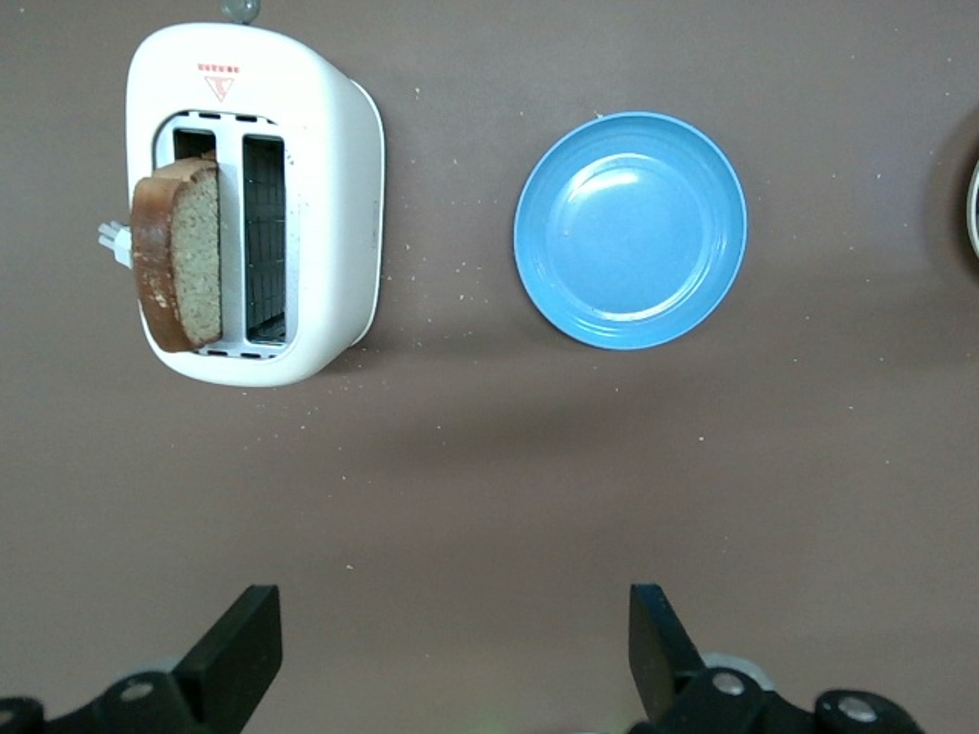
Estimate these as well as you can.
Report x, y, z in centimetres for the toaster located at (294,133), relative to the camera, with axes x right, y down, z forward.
-12.0, -14.4, 35.3
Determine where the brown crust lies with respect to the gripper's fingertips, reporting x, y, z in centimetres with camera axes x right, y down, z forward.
-16.5, -15.7, 14.2
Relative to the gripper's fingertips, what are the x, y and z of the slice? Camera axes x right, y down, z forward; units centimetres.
-15.8, -14.2, 14.5
